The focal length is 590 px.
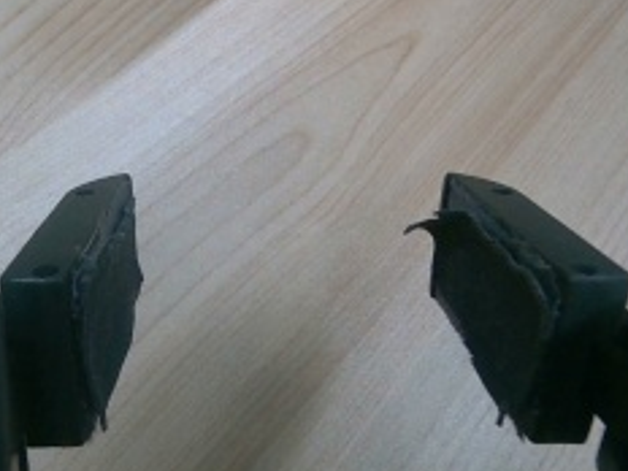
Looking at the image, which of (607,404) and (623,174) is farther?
(623,174)

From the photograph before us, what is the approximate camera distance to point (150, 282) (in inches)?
5.13

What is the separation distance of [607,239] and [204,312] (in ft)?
0.35

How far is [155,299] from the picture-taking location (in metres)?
0.13

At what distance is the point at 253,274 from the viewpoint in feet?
0.45

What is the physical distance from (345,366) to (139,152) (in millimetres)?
71

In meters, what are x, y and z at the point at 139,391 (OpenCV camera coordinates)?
(-0.037, 0.033, 0.121)

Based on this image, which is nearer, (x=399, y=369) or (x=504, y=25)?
(x=399, y=369)

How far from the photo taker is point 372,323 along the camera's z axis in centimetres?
13.8

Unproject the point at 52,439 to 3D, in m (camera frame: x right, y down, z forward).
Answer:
(-0.034, 0.027, 0.074)

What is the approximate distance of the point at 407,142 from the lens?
160 millimetres

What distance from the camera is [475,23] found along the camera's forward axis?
183 mm

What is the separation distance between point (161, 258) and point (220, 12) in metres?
0.08

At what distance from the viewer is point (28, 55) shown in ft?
0.48

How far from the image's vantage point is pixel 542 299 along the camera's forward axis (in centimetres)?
7.7

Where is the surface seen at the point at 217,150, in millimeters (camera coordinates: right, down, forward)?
(-25, -22, 147)

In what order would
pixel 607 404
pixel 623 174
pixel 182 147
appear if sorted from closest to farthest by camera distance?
pixel 607 404 → pixel 182 147 → pixel 623 174

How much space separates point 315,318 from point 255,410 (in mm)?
25

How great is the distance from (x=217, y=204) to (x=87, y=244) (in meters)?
0.07

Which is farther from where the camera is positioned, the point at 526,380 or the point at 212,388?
the point at 212,388

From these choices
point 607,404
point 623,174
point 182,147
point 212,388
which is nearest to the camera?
point 607,404

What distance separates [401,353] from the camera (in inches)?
5.39
